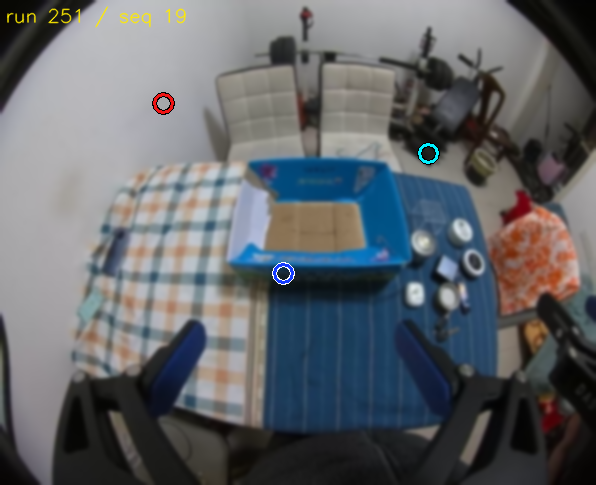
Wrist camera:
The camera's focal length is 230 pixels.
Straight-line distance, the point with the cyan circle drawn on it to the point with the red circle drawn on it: 1.873 m.
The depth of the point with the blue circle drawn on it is 0.444 m.
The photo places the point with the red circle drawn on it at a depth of 0.682 m.
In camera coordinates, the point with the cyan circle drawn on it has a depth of 1.551 m.
